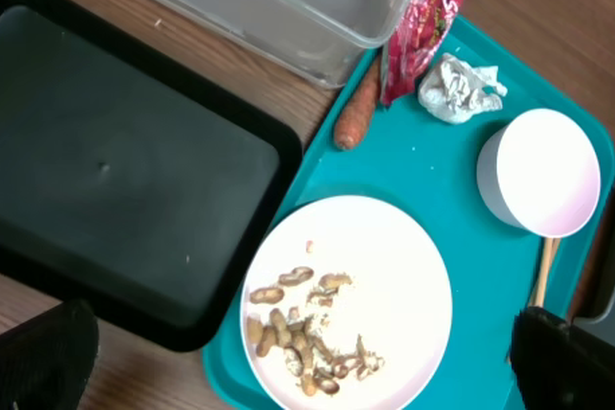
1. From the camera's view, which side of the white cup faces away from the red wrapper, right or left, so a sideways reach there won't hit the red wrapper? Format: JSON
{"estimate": "right"}
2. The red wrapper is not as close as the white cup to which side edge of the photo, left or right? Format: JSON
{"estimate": "right"}
